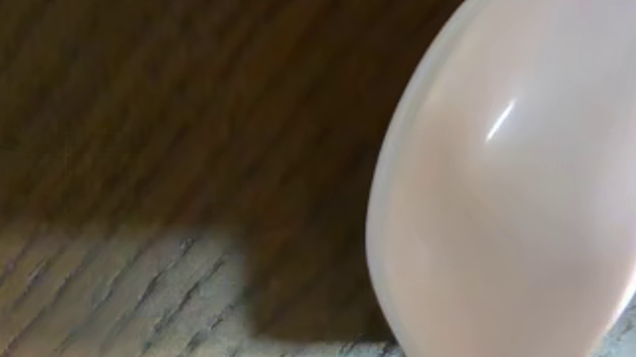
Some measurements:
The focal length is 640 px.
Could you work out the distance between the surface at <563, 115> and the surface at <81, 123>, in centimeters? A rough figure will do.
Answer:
roughly 5 centimeters
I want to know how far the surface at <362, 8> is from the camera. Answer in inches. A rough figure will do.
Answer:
Its depth is about 3 inches.
